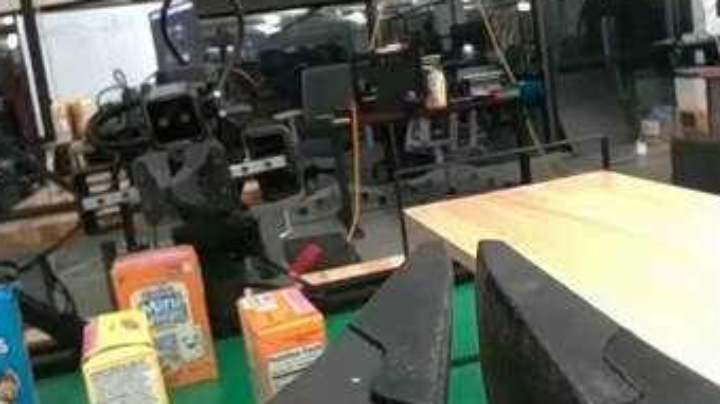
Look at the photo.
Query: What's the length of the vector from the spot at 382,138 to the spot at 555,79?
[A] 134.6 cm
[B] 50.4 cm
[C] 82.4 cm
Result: [A]
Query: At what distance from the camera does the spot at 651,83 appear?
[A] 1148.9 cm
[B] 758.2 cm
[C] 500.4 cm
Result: [C]
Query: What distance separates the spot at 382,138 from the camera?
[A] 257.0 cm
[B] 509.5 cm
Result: [B]
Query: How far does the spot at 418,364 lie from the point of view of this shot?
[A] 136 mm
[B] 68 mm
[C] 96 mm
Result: [B]
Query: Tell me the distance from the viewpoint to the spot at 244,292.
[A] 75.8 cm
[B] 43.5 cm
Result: [A]
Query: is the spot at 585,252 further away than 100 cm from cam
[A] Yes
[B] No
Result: [B]
